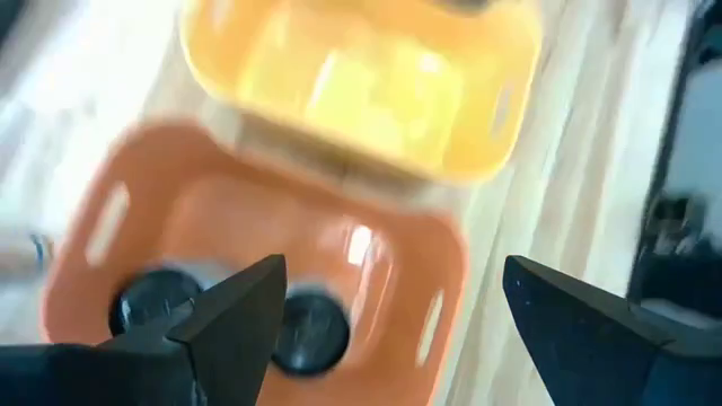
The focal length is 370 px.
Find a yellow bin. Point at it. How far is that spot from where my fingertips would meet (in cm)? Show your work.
Where the fingertips would meet: at (398, 270), depth ≈ 11.0 cm
Yellow bin: at (392, 78), depth ≈ 41.2 cm
Ahead = object depth - fingertip depth = 41.2 - 11.0 = 30.2 cm
Right of the fingertips ≈ 2.1 cm
Down from the fingertips ≈ -16.4 cm
Distance = sqrt(ahead^2 + right^2 + down^2) = sqrt(30.2^2 + 2.1^2 + (-16.4)^2) = 34.4 cm
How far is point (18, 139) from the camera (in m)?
0.342
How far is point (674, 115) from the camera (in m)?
0.481
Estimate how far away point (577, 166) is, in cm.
44.9
